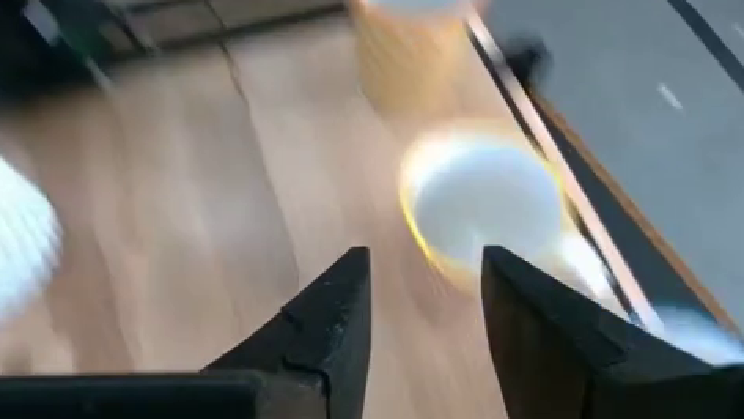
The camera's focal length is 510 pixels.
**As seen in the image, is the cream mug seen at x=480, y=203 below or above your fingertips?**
Above

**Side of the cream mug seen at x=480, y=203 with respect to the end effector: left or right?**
right

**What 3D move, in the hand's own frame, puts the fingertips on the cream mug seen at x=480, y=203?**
Right by 0.043 m, down by 0.057 m and forward by 0.170 m

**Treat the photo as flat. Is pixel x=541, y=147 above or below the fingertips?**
Above

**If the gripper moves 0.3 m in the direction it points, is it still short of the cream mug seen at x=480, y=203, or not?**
No

